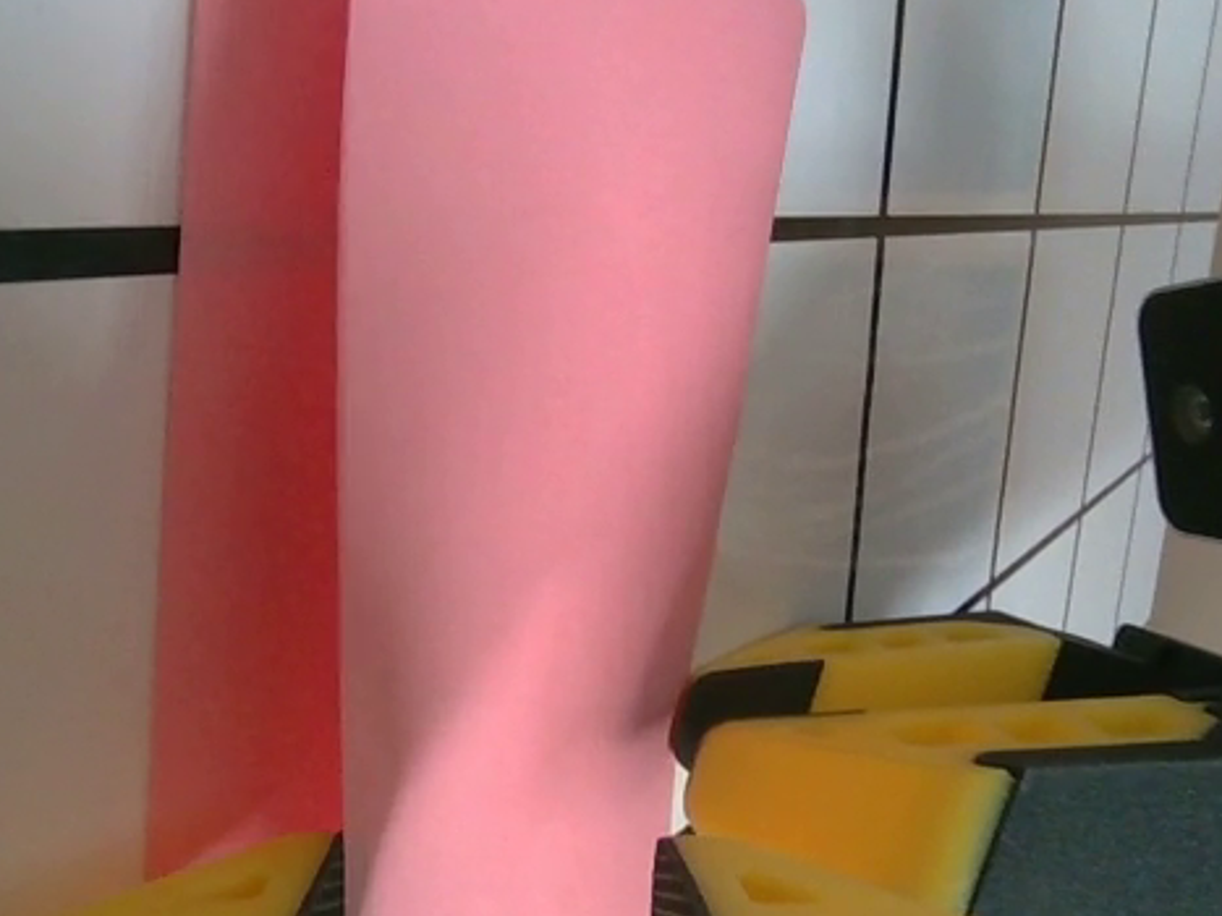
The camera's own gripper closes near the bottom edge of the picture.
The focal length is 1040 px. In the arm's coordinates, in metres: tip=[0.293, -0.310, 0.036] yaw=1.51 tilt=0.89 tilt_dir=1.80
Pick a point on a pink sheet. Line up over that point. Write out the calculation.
Pink sheet: at (576, 53)
Where the gripper would land: (316, 786)
Offset right in the picture ≈ 0.041 m
Offset up in the picture ≈ 0.078 m
Picture right, in the arm's axes = (cos(yaw), sin(yaw)) = (cos(1.51), sin(1.51)) = (0.061, 0.998)
Picture up, in the arm's axes = (-sin(yaw), cos(yaw)) = (-0.998, 0.061)
Move = offset right · picture right + offset up · picture up = 0.041 · (0.061, 0.998) + 0.078 · (-0.998, 0.061) = (-0.075, 0.046) m
Target = tip + move = (0.293, -0.310) + (-0.075, 0.046) = (0.218, -0.264) m
Distance to move = √((-0.075)² + 0.046²) = 0.088 m
Already lined up (within 0.02 m)? 0.088 ≥ 0.02, so no
